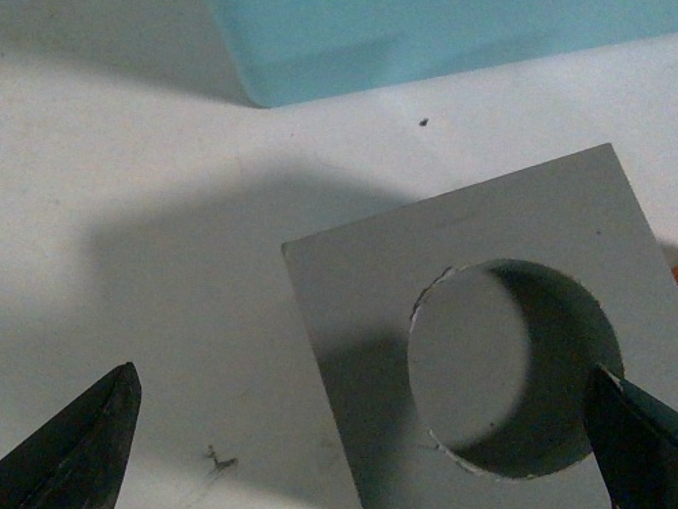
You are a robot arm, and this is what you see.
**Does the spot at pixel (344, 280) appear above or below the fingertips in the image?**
Above.

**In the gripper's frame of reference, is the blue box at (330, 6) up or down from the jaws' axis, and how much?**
53 millimetres up.

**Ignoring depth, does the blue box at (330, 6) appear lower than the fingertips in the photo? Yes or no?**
No.

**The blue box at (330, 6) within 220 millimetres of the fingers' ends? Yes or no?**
Yes.

